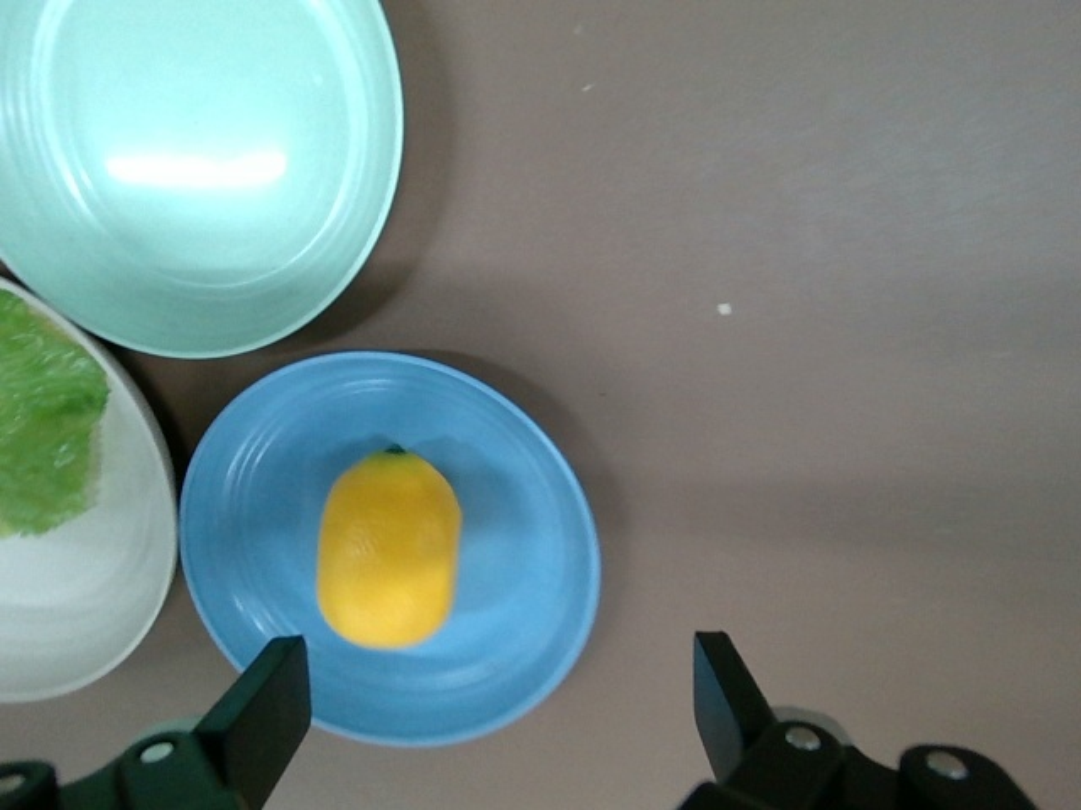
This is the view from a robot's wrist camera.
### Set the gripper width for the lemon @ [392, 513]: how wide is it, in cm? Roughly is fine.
About 6 cm.

